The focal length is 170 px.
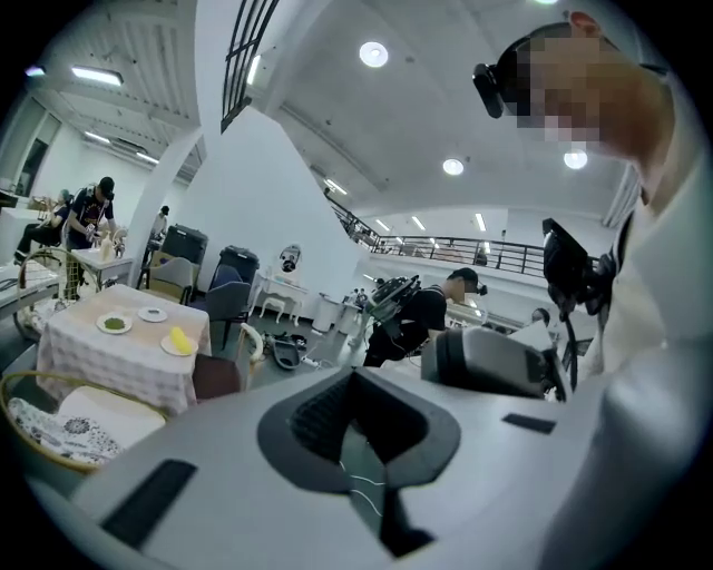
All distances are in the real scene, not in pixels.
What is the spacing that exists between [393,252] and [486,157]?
4.365m

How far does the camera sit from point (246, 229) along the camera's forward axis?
8.626ft

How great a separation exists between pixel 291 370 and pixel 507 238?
5708 millimetres

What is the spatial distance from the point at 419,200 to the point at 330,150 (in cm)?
390.9

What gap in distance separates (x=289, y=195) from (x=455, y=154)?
4606mm

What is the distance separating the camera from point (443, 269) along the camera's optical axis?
14.124 feet

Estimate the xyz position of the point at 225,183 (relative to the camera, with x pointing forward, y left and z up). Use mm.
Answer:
(2203, 2156, 1736)

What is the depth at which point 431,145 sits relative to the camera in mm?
3718

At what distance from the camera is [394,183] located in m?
5.941

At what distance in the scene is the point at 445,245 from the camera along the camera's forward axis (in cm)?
477.3

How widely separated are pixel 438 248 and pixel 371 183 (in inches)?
156.67

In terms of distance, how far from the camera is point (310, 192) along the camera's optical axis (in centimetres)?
318.5

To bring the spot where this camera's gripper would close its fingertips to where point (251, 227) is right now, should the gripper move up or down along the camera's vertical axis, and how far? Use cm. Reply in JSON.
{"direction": "up", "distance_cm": 108.0}

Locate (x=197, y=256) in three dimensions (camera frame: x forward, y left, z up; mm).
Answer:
(1798, 2100, 386)

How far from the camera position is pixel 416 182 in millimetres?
5382

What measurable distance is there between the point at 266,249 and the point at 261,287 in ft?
2.474

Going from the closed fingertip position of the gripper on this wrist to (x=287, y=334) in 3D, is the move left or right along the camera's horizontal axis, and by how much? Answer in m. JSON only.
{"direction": "left", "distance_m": 1.079}

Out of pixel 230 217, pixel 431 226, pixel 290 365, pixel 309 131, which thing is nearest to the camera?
pixel 290 365

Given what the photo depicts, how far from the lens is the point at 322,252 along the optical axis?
368.1 centimetres

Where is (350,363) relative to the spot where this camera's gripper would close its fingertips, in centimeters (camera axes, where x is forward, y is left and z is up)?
(240.5, 4.2, -119.0)

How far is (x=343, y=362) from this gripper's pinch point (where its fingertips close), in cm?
263.6

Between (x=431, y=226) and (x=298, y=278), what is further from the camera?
(x=431, y=226)

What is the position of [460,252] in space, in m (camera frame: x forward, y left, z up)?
(4.339, -3.122, 0.949)

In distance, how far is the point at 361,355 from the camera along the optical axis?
3048mm

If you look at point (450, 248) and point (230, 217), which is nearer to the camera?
point (230, 217)

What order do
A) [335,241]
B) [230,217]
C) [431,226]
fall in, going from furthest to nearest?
[431,226] → [335,241] → [230,217]
